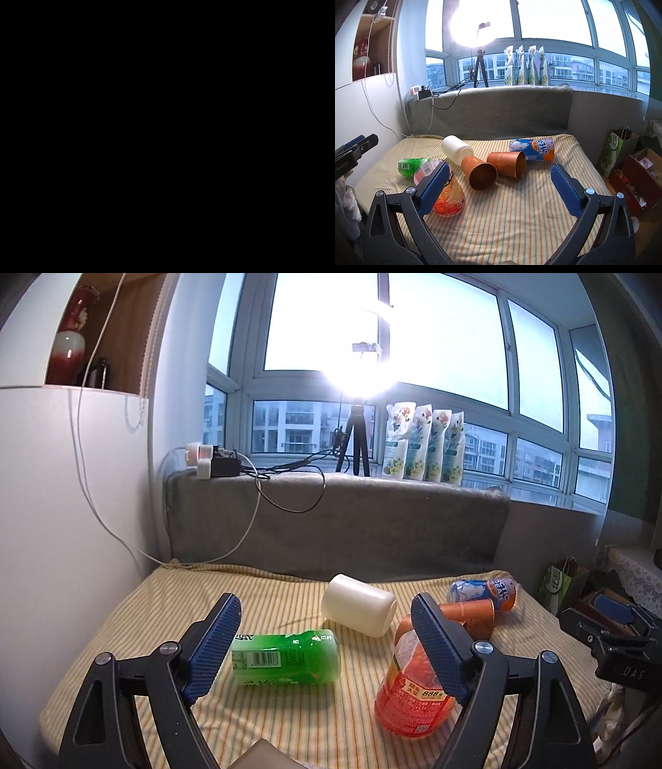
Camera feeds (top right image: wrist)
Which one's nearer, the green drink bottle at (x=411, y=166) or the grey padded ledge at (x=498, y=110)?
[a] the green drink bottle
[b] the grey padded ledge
a

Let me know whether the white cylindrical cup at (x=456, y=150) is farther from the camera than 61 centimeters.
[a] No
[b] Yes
a

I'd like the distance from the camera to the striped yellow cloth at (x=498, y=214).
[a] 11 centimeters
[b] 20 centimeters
b

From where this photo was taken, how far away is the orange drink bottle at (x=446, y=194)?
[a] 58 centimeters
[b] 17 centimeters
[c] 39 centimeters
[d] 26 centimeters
b

